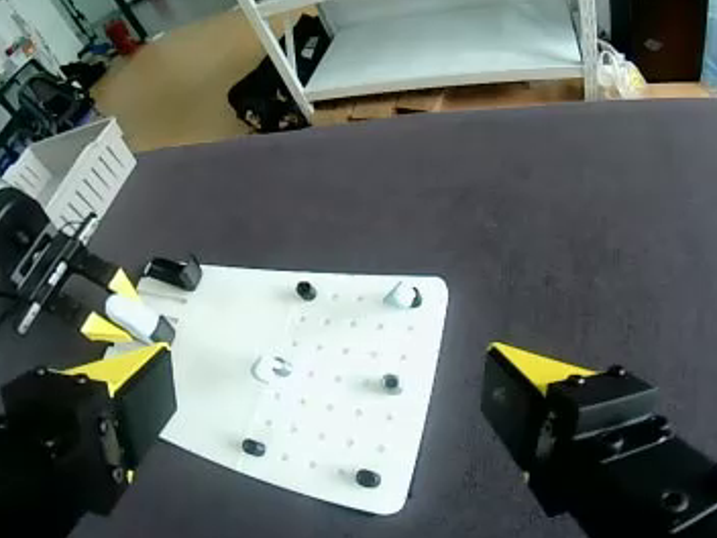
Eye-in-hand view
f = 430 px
**Question:** I need the actual distance from pixel x=689, y=39 to the board at pixel x=324, y=428, not the on-screen one. (in centimeters) A rough figure will do. Tell me briefly.
**Answer:** The distance is about 160cm.

**Question:** Estimate the true distance between pixel x=137, y=15 and pixel x=298, y=221. (in centimeters) A rough figure will do. Tell me briefly.
**Answer:** My estimate is 457cm.

**Question:** Tell me how far into the scene the board at pixel x=324, y=428 sits, measured from the camera. (in centimeters) A rough figure will do. Tell me briefly.
**Answer:** 26cm from the camera.

**Question:** How far is pixel x=249, y=243 from pixel x=141, y=98 in centimeters? A rough figure will do. Tell me briefly.
**Answer:** About 299cm apart.

**Question:** how far away is pixel x=314, y=190 from pixel x=381, y=463
(in centimeters) A rough figure will do. Tell me briefly.
**Answer:** They're about 25cm apart.

